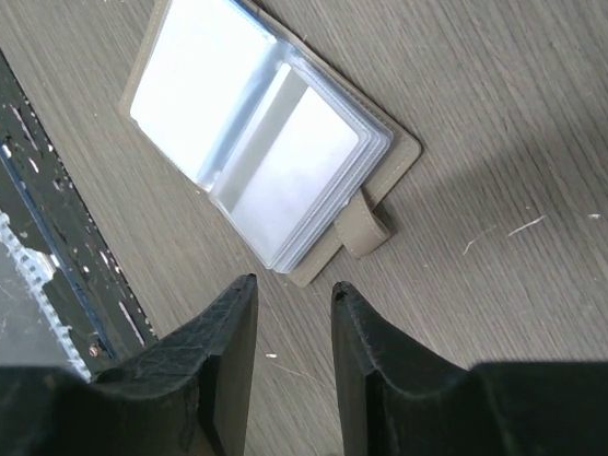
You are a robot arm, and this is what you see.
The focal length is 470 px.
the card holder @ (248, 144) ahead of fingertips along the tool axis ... 108 mm
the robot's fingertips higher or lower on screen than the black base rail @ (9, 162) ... Lower
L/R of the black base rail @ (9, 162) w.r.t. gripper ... Left
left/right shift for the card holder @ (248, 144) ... Left 24 mm
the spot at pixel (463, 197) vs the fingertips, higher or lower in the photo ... Higher
